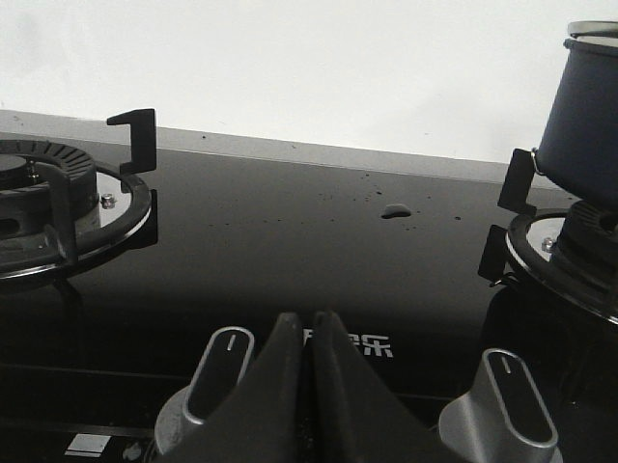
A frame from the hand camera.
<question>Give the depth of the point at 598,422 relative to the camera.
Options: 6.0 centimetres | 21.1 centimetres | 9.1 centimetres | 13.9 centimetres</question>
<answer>21.1 centimetres</answer>
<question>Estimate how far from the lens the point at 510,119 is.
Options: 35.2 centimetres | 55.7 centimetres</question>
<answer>55.7 centimetres</answer>
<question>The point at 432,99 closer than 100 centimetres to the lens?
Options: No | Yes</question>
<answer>Yes</answer>
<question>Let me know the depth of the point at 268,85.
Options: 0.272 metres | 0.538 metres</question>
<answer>0.538 metres</answer>
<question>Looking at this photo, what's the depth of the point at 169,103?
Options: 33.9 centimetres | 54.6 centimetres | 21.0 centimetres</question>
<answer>54.6 centimetres</answer>
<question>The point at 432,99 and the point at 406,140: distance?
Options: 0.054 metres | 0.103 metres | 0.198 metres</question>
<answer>0.054 metres</answer>
